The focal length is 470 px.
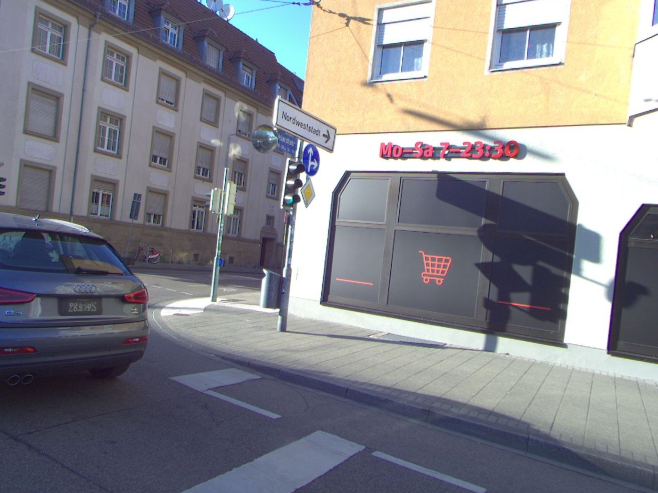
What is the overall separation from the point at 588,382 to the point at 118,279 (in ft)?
22.0

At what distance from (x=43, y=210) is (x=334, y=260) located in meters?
18.1

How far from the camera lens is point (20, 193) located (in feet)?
69.5

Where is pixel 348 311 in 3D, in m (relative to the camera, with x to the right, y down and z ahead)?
(0.42, 1.36, 10.15)

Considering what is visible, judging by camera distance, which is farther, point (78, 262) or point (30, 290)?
point (78, 262)

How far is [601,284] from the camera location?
7.86 meters

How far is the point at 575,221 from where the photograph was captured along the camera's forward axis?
819 centimetres

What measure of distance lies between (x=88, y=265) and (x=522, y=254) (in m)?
7.16

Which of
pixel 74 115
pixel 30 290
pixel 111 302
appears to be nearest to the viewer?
pixel 30 290

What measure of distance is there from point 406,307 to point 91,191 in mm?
20244

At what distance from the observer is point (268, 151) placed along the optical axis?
800 cm

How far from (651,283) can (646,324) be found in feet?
2.17

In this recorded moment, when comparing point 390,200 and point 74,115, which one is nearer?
point 390,200

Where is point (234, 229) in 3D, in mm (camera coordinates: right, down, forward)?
(-6719, -1158, 33438)

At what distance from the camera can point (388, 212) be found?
989cm

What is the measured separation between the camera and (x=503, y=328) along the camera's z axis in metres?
8.62

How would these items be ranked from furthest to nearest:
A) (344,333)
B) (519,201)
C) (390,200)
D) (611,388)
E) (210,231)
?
(210,231) > (390,200) > (344,333) > (519,201) > (611,388)

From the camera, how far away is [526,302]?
334 inches

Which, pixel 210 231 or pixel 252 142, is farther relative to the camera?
pixel 210 231

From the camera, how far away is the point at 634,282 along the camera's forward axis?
7700 millimetres

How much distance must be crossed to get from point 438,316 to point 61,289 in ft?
23.3

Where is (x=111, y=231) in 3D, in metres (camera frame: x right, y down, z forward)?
(-11.58, -0.74, 24.89)

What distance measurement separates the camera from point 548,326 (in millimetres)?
8278
